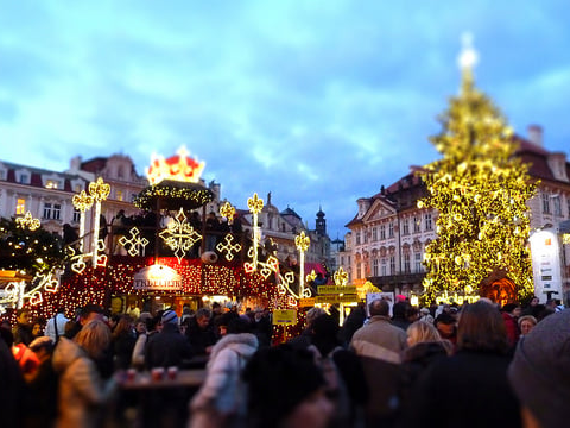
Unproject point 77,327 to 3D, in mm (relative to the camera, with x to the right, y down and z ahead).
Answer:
(-3679, 2016, 9097)

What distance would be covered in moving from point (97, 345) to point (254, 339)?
1962 millimetres

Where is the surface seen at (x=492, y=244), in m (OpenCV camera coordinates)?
(5.47, 0.80, 13.24)

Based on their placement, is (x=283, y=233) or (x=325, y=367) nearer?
(x=325, y=367)

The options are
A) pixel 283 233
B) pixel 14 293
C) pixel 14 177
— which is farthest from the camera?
pixel 283 233

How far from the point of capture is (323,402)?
3664 millimetres

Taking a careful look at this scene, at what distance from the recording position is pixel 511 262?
13670mm

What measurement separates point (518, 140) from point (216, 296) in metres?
14.6

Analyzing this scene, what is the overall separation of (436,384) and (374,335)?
2.16 m

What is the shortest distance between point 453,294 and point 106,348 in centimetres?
1188

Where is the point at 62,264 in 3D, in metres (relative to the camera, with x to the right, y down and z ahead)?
(-6.32, 1.44, 14.56)

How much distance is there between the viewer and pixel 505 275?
13280 millimetres

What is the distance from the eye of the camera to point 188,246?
18.7 meters

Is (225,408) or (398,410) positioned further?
(398,410)

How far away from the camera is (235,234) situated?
19.8m

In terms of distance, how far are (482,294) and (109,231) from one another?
1294cm

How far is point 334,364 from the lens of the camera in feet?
16.0

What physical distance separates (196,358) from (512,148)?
4693mm

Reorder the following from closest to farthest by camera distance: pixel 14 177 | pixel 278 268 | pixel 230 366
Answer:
1. pixel 230 366
2. pixel 278 268
3. pixel 14 177

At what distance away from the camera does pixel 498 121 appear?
540cm

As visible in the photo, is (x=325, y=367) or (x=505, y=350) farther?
(x=325, y=367)

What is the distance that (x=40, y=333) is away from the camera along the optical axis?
37.8 feet

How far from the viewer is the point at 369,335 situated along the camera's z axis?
551 centimetres
